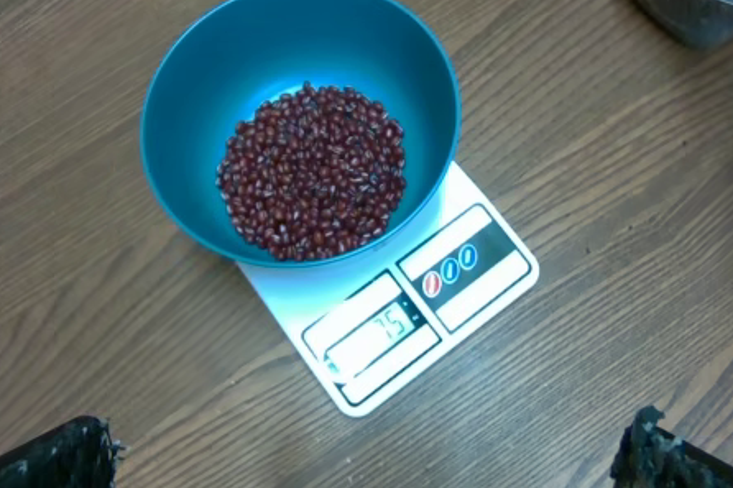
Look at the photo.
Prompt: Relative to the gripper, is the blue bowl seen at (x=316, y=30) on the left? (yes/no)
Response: yes

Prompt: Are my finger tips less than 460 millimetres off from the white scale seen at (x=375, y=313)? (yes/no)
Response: yes

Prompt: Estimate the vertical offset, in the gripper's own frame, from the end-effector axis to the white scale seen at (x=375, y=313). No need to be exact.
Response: down 10 centimetres

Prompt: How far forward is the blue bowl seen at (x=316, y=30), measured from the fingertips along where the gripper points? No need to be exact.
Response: 28 centimetres

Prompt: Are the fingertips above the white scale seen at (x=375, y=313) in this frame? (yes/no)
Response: no

